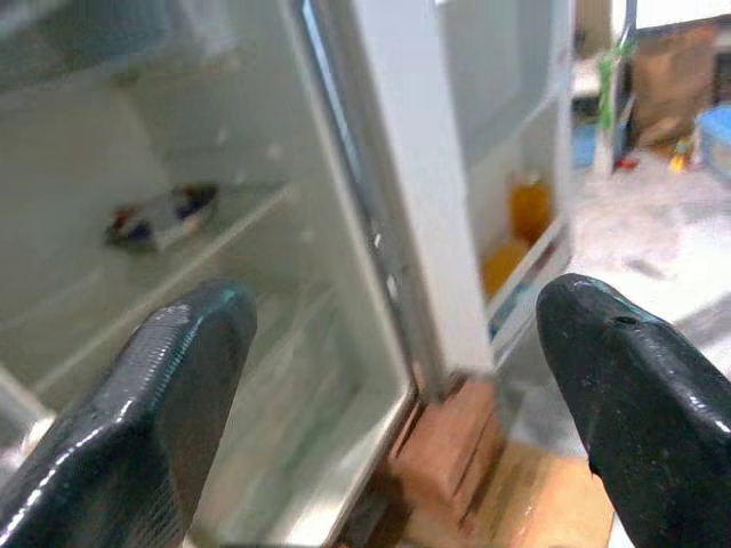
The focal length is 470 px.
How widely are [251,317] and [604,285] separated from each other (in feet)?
0.235

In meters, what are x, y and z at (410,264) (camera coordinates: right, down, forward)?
(0.061, -0.013, 0.645)

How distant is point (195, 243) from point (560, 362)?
1.684 feet

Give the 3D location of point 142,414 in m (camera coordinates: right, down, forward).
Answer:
(-0.028, 0.018, 0.059)

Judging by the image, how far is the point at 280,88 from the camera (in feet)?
1.738

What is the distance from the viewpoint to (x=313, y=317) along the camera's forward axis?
0.696 metres

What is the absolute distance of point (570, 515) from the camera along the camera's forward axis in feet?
2.588

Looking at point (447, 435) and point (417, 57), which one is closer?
point (417, 57)

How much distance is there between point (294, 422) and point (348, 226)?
30.2 centimetres

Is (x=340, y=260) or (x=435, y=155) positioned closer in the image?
(x=435, y=155)

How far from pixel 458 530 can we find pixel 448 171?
0.625 metres

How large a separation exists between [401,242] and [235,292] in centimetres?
54.3

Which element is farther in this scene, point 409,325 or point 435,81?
point 409,325

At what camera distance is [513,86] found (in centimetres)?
73.7

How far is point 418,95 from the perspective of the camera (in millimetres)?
496

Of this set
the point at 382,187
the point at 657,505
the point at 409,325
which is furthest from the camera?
the point at 409,325

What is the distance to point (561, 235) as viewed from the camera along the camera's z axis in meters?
0.866

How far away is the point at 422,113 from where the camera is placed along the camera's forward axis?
0.508 meters

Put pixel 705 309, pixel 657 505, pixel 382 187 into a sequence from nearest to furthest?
pixel 657 505 → pixel 382 187 → pixel 705 309

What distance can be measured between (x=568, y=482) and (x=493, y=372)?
0.286m

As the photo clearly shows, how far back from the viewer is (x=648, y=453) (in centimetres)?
6.7

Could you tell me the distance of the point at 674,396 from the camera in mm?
62

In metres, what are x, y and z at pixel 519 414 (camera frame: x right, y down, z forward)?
(0.318, 0.294, 0.966)
